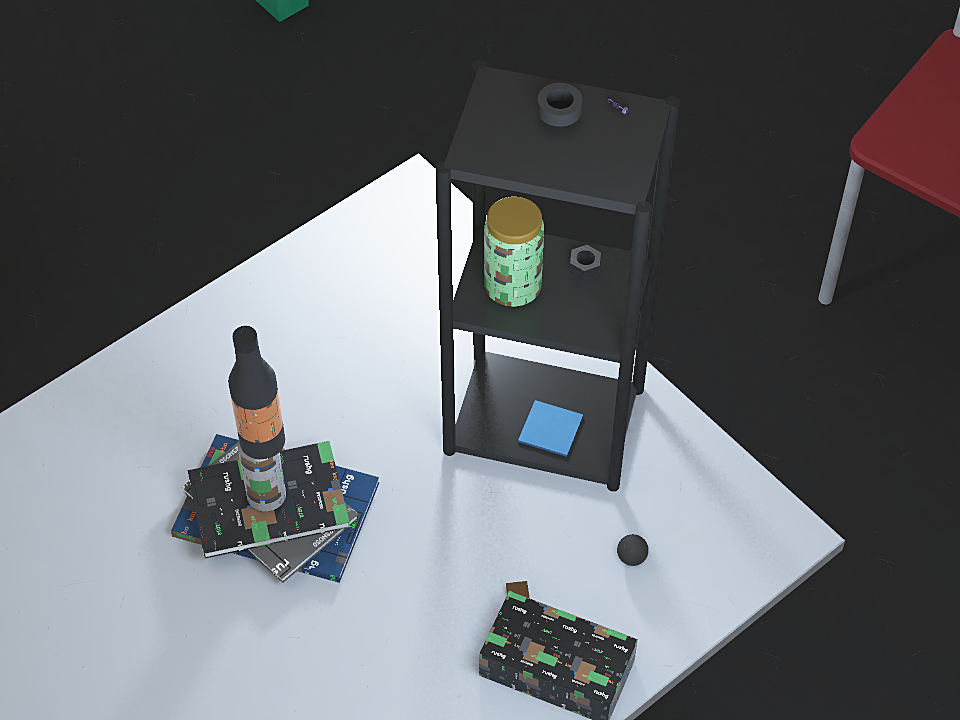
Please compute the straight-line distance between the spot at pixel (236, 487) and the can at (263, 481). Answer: about 0.10 metres
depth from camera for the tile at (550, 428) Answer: about 2.66 metres
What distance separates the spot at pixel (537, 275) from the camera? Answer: about 2.39 metres
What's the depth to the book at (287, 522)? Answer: about 2.55 metres
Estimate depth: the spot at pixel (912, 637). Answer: about 3.42 metres
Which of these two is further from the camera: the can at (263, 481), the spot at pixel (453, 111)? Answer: the spot at pixel (453, 111)
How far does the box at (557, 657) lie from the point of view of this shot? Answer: about 2.40 metres
